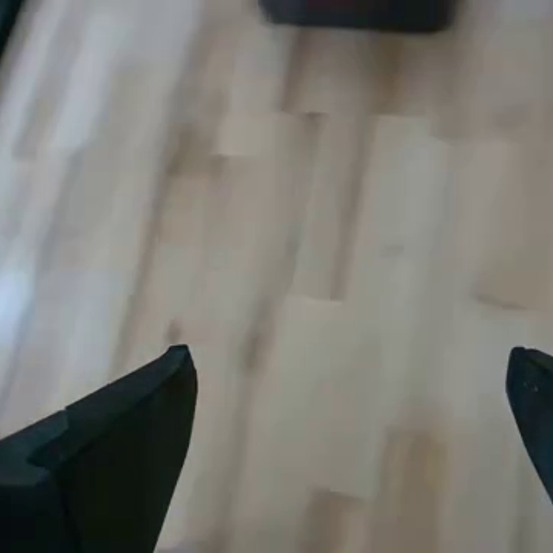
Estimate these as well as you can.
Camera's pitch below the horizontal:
66°
